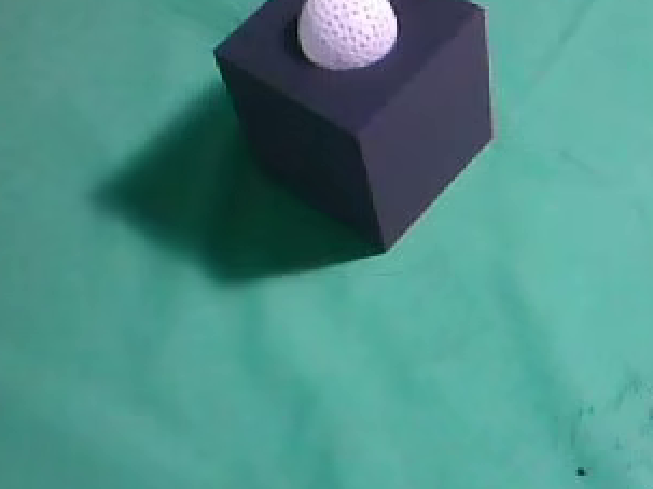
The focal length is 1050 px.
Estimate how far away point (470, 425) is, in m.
0.43
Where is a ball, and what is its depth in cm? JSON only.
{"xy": [350, 22], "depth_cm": 41.3}
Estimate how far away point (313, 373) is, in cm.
44.6
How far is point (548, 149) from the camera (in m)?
0.49
